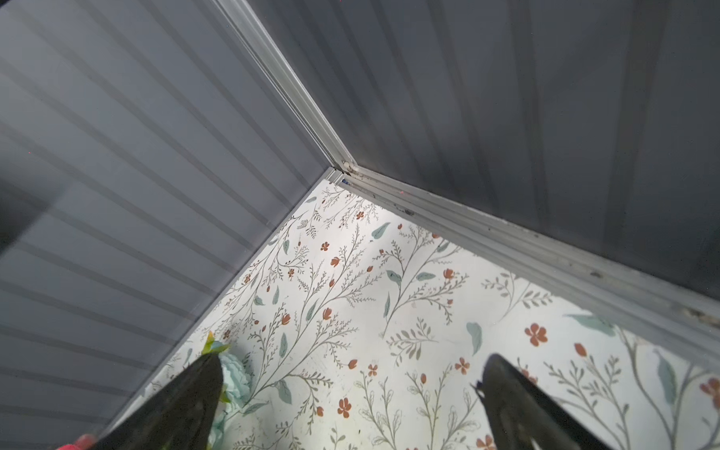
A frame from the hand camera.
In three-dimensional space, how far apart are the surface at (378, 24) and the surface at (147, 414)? 28.1cm
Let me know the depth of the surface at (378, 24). 23.6cm
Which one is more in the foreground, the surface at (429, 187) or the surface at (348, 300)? The surface at (348, 300)
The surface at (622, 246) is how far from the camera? 24.7cm
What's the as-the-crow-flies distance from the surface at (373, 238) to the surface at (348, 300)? 9.1cm
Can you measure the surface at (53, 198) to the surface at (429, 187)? 53.8cm
